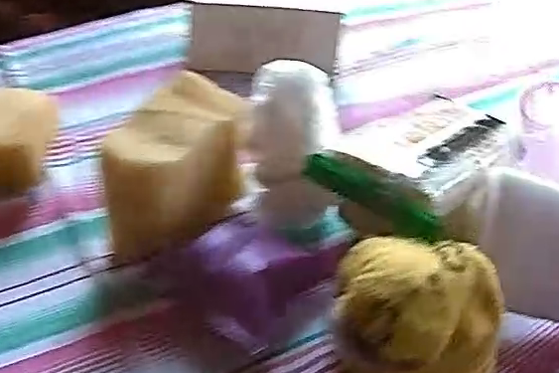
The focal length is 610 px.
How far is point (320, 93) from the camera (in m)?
0.27
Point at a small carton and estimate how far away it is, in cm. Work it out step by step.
Pixel: (247, 20)
Edges: (190, 20), (341, 25)
Apparent size = sqrt((341 - 190)^2 + (25 - 20)^2) = 151 px
True size ≈ 9.5 cm
Depth = focal length * true size / apparent size = 610 * 9.5 / 151 = 38.4 cm
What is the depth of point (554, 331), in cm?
25.2
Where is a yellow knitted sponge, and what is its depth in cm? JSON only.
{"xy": [418, 312], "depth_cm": 18.7}
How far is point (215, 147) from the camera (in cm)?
25.2
